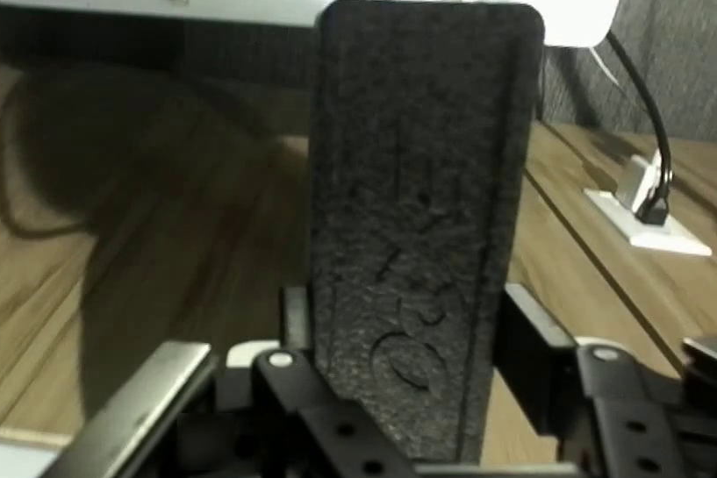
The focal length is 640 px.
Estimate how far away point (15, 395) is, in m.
0.355
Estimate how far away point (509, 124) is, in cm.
13.9
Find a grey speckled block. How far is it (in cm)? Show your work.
Location: (426, 82)
Opposite edges: (312, 219), (512, 235)
Apparent size = sqrt((512 - 312)^2 + (235 - 219)^2) = 201 px
Actual size: about 4.6 cm
Depth = focal length * actual size / apparent size = 640 * 4.6 / 201 = 14.6 cm
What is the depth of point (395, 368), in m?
0.158
